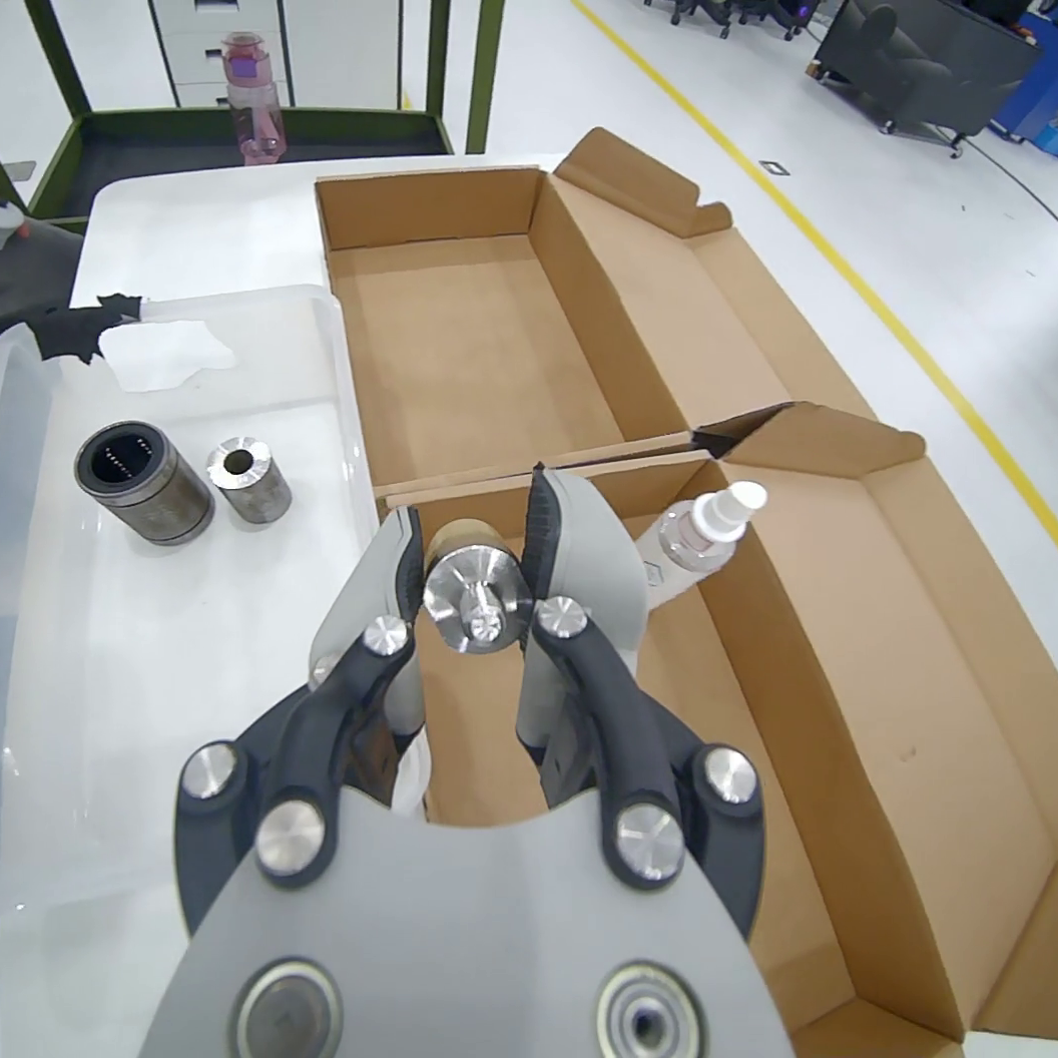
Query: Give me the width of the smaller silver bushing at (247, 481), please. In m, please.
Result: 0.035
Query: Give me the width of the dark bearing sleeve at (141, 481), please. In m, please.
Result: 0.049
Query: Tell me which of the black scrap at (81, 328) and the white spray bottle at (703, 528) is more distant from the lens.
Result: black scrap
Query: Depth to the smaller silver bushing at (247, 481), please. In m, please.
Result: 0.286
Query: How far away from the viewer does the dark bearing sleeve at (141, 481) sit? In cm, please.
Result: 25.9
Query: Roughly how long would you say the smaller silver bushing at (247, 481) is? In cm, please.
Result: 5.9
